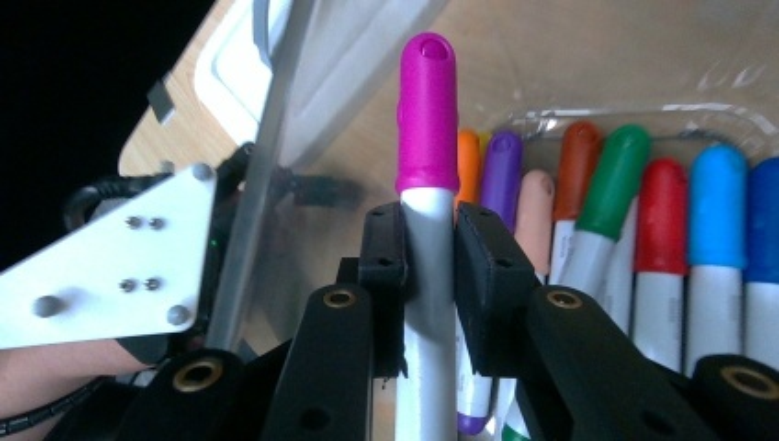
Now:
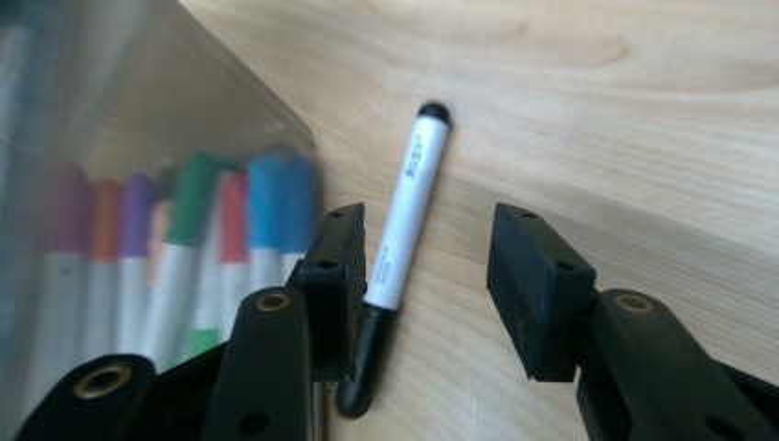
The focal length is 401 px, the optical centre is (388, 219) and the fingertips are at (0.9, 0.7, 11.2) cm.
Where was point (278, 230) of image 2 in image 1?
[746, 247]
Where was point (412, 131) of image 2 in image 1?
out of view
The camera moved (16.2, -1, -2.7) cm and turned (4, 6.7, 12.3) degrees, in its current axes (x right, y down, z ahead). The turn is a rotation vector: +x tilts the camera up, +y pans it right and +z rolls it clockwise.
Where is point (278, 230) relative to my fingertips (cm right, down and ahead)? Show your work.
Same point in image 1: (746, 247)
Lens distortion: small
Corrected for the turn = (746, 247) rotated by (-4, -6.7, -12.3) degrees = (671, 206)
Shift in x = 671 - 278 = 393 px
Pixels from centre = 671 - 388 = 283 px
Depth = (focal length · move right - pixels from centre · move ahead) / shift = (401 · 16.2 - 283 · (-2.7)) / 393 = (6496.2 - (-764.1)) / 393 = 7260.3 / 393 = 18.5 cm
Right of the camera = (x - centre x) · depth / focal length = (278 - 388) · 18.5 / 401 = -5.1 cm
Down from the camera = (y - centre y) · depth / focal length = (230 - 219) · 18.5 / 401 = 0.5 cm
Offset = (right, down, depth) - fingertips = (-5.1, 0.5, 18.5) - (0.9, 0.7, 11.2) = (-6.0, -0.2, 7.3) cm
Between the fingers? no
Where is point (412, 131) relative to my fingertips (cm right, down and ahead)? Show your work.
Same point in image 1: out of view, so can't triangulate
Depth by eye ≈ 17.1 cm
Right of the camera = (x - centre x) · depth / focal length = (412 - 388) · 17.1 / 401 = 1.0 cm
Down from the camera = (y - centre y) · depth / focal length = (131 - 219) · 17.1 / 401 = -3.8 cm
Offset = (right, down, depth) - fingertips = (1.0, -3.8, 17.1) - (0.9, 0.7, 11.2) = (0.1, -4.5, 5.9) cm
Between the fingers? no
